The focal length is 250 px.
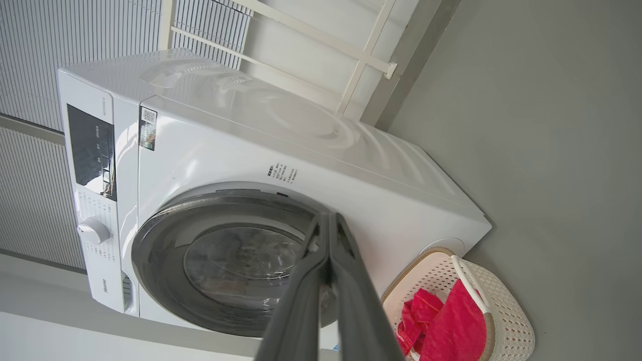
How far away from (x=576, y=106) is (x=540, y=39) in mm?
234

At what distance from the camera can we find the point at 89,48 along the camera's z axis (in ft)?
4.03

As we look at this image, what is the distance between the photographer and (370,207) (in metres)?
0.48

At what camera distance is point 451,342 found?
0.47 meters

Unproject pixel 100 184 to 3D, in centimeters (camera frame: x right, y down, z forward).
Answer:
(-39.0, -2.8, 43.4)

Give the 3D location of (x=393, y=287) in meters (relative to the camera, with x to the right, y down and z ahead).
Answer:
(0.185, 0.215, 0.604)

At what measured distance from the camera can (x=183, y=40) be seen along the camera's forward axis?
4.122 ft

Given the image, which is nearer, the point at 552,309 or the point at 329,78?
the point at 552,309

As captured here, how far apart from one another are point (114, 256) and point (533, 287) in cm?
86.0

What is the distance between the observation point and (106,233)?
496 mm

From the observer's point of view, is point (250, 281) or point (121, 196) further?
point (250, 281)

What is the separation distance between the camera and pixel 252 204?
16.57 inches

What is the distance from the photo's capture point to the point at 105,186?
1.433ft

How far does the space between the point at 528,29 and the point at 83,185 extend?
3.500ft

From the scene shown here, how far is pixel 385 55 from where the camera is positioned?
50.74 inches

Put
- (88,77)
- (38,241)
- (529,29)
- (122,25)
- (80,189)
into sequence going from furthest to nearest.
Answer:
(38,241) → (122,25) → (529,29) → (80,189) → (88,77)

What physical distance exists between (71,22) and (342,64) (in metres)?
1.37

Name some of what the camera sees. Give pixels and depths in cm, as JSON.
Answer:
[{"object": "basket", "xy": [511, 321], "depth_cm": 38.3}, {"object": "door", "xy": [155, 250], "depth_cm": 48.0}]
